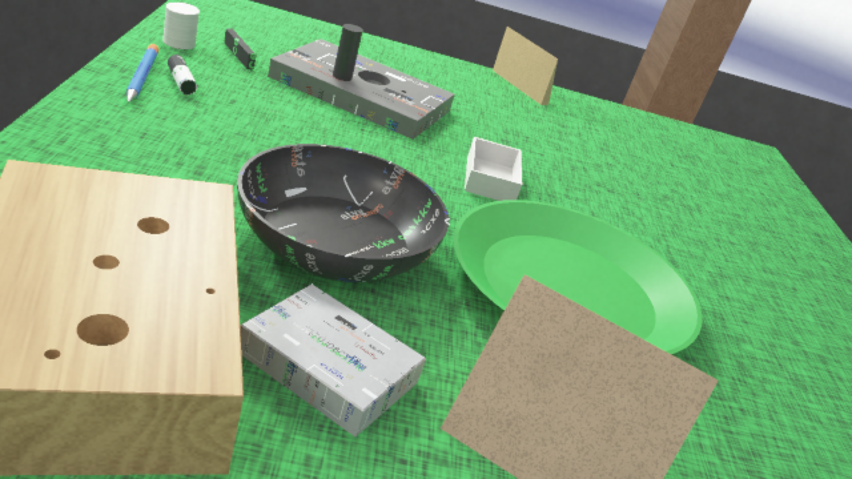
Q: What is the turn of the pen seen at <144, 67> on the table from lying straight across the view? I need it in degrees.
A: 83 deg
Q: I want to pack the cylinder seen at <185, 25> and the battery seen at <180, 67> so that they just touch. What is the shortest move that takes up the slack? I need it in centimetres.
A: 4.7 centimetres
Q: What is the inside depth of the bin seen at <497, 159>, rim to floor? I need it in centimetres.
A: 1.8 centimetres
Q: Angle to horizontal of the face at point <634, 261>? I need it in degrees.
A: 33 deg
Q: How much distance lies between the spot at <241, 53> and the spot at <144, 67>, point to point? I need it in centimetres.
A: 10.6 centimetres
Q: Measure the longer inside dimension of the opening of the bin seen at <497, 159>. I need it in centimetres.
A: 6.4 centimetres
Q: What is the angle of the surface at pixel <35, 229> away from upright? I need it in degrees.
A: 90 deg
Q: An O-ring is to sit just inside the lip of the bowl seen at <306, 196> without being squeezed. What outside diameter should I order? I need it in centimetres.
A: 13.2 centimetres
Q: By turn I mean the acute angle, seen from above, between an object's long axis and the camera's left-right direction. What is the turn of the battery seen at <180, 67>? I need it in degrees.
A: 63 deg
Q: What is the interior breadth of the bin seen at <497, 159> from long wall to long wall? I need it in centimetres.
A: 4.0 centimetres
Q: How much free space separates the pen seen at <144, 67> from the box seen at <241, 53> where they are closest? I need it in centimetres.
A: 7.3 centimetres
